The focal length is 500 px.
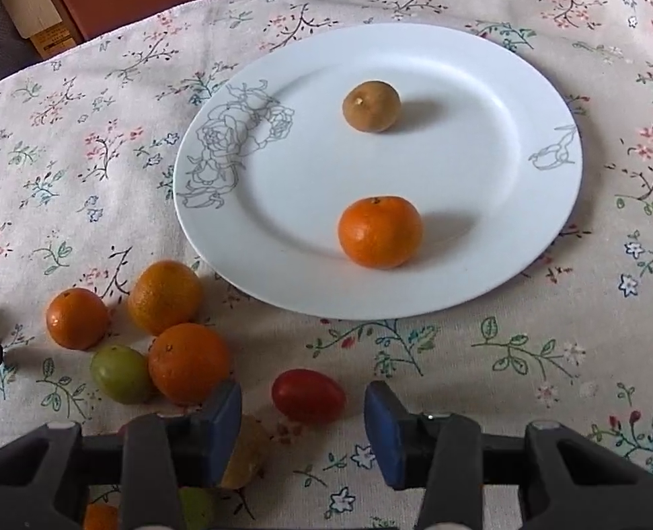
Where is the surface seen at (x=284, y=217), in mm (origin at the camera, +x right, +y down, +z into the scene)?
(-20, -22, 235)

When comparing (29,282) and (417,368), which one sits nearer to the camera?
(417,368)

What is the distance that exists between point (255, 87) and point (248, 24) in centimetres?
8.8

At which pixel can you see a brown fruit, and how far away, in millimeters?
(371,107), 236 millimeters

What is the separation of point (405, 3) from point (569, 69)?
0.436 feet

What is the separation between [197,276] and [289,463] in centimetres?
8.7

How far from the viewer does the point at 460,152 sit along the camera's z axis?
0.779ft

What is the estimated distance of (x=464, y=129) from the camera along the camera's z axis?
0.245 meters

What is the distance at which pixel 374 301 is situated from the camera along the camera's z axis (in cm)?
19.3

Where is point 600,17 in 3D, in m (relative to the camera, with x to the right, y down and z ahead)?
(0.197, -0.176, 0.286)

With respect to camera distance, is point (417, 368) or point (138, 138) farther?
point (138, 138)

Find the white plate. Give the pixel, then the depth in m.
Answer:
(509, 226), 0.203 m

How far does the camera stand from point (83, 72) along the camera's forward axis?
0.365m

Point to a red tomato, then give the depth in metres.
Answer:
(309, 395), 0.175 metres

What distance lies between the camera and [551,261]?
199 mm

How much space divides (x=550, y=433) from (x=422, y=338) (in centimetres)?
11.1

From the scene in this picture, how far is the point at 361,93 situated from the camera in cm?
23.7

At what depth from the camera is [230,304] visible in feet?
0.716

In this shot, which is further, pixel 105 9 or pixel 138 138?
pixel 105 9

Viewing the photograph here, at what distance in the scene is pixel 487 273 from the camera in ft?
0.622
